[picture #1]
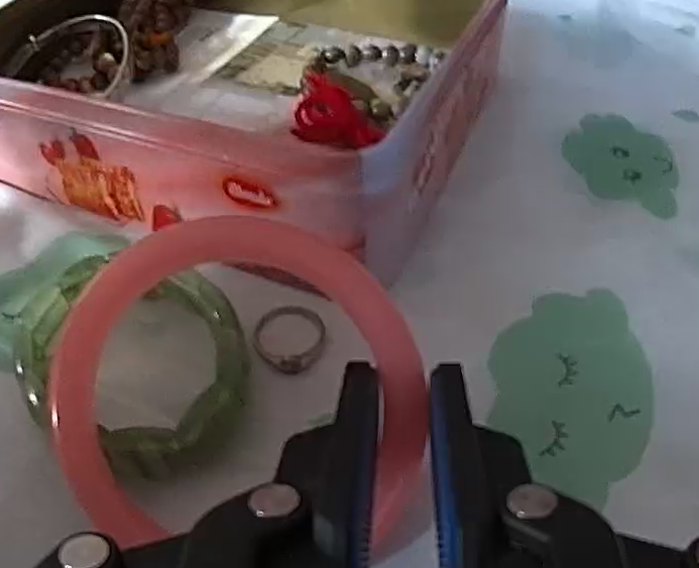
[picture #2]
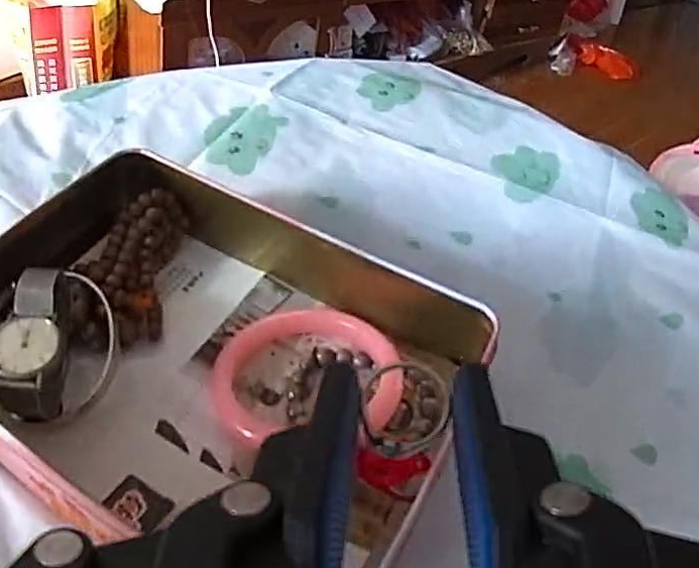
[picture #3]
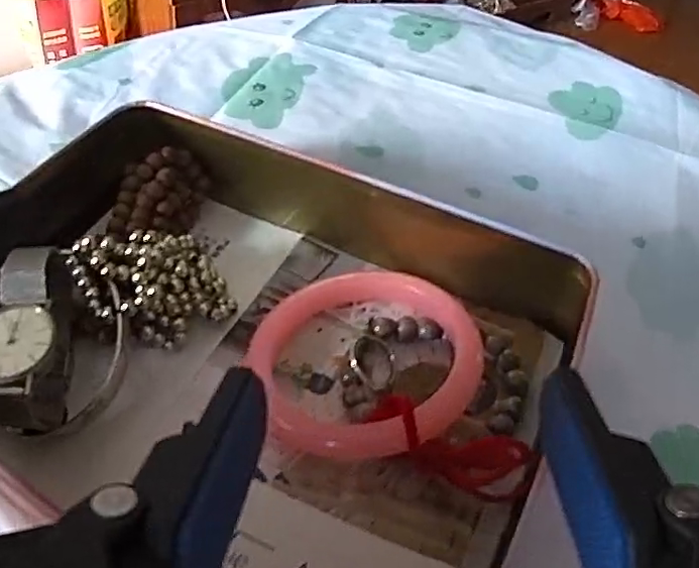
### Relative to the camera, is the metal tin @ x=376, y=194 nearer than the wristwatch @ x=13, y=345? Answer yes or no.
no

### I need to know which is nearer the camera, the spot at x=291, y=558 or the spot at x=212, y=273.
the spot at x=291, y=558

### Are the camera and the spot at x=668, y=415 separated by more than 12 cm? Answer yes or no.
yes

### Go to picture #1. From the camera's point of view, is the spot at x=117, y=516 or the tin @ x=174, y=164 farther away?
the tin @ x=174, y=164

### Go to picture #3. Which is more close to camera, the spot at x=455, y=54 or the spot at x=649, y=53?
the spot at x=455, y=54

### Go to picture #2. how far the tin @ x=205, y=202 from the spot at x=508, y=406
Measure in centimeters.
17.2 cm

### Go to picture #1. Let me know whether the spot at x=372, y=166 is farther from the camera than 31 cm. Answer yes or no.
no

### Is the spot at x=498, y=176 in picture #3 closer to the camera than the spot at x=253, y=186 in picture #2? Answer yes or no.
yes

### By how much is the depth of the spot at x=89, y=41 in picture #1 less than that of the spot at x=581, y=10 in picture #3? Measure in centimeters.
163.3 cm

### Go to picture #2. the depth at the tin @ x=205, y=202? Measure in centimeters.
29.2 cm

